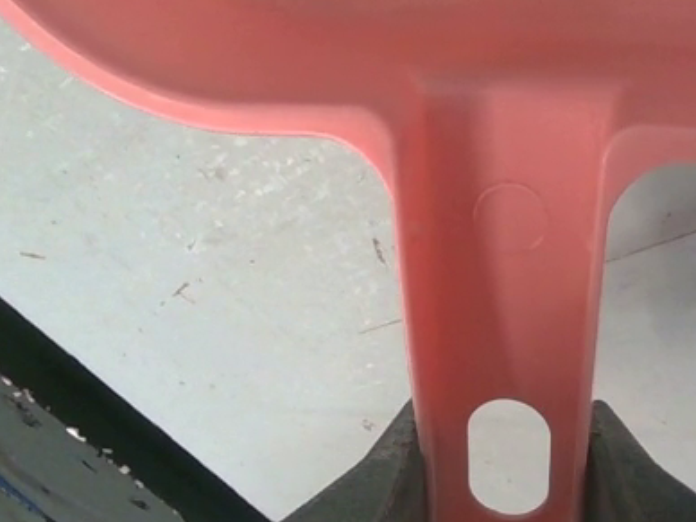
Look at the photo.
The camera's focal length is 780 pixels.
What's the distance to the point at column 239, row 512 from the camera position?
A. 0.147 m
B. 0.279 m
B. 0.279 m
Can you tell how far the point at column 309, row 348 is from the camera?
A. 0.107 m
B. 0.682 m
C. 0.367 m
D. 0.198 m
D. 0.198 m
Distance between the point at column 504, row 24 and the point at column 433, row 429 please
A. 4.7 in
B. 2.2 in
B. 2.2 in
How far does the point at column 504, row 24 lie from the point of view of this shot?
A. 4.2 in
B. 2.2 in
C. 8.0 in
A. 4.2 in
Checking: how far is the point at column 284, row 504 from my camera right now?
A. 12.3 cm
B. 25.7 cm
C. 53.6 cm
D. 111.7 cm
B. 25.7 cm
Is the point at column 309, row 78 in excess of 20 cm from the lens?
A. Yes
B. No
B. No
